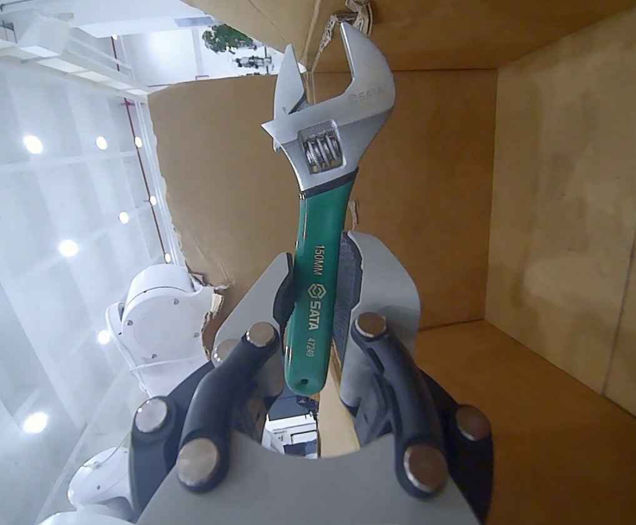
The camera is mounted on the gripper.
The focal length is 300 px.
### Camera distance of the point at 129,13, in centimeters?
approximately 444.5 cm

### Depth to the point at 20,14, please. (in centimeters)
approximately 339.2 cm

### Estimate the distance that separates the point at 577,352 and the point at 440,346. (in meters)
approximately 0.090 m

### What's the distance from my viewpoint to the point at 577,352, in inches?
approximately 7.1 in

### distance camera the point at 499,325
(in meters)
approximately 0.252 m

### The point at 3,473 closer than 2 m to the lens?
no

